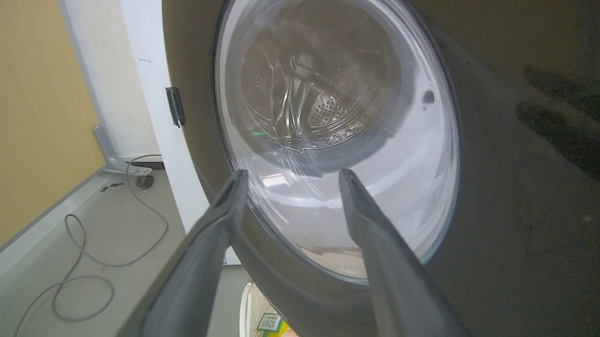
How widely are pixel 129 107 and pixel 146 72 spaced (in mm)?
707

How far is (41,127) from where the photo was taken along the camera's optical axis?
0.68 metres

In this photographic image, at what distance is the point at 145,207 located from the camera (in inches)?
33.28

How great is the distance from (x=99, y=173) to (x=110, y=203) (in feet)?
0.56

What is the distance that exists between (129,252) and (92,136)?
522mm

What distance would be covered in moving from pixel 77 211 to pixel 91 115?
0.37 m

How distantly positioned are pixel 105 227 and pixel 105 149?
1.177 ft

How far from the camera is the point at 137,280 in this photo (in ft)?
1.96

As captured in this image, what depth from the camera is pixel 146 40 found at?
333mm

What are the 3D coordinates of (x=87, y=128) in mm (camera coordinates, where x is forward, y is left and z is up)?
(852, 803, 132)

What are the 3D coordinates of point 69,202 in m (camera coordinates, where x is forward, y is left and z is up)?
(0.798, 0.827, -0.145)

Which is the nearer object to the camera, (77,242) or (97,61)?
(77,242)

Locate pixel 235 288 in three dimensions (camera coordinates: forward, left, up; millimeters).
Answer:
(581, 158, -324)

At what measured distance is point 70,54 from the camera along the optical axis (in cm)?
75.5

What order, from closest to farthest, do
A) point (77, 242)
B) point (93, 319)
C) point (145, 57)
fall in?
point (145, 57), point (93, 319), point (77, 242)

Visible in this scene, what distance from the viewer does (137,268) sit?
0.63m

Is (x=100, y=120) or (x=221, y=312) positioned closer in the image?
(x=221, y=312)

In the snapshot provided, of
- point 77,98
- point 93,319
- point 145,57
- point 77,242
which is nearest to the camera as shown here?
point 145,57

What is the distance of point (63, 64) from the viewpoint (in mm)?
737

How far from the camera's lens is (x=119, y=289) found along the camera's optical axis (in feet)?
1.88

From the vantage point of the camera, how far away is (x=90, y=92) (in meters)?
0.85

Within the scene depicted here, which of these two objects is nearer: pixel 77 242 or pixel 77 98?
pixel 77 242

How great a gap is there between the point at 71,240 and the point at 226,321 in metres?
0.61
